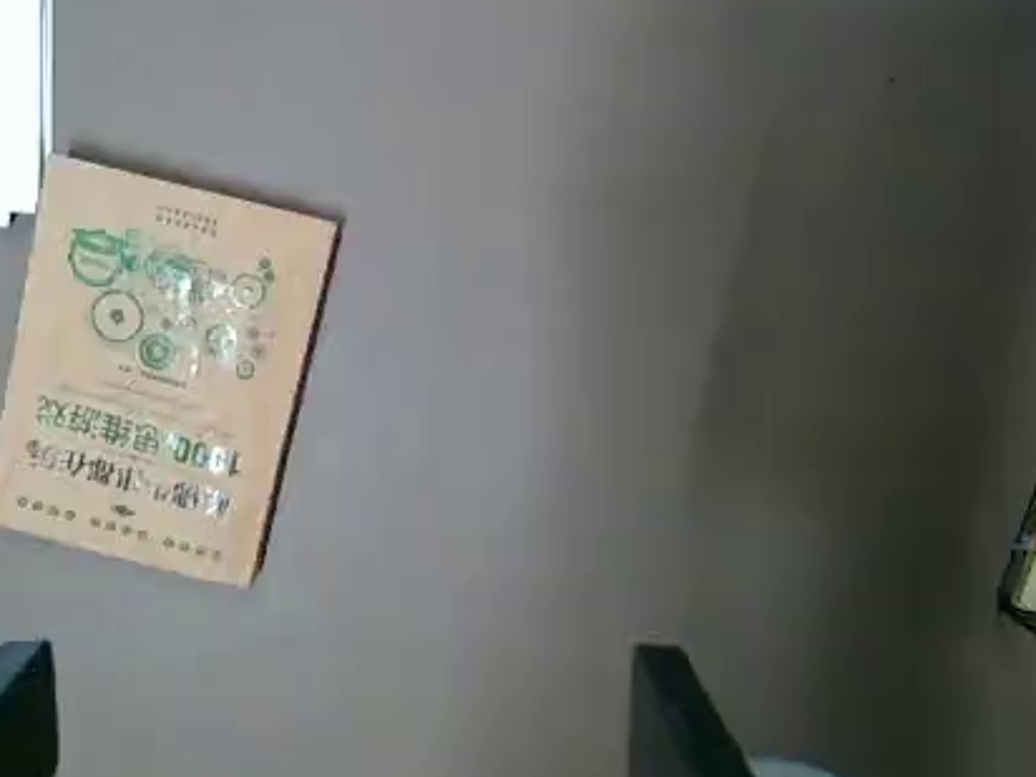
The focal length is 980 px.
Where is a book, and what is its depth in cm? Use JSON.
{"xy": [172, 292], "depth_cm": 57.0}
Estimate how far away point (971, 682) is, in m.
0.60
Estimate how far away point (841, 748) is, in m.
0.61
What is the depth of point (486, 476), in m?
0.59
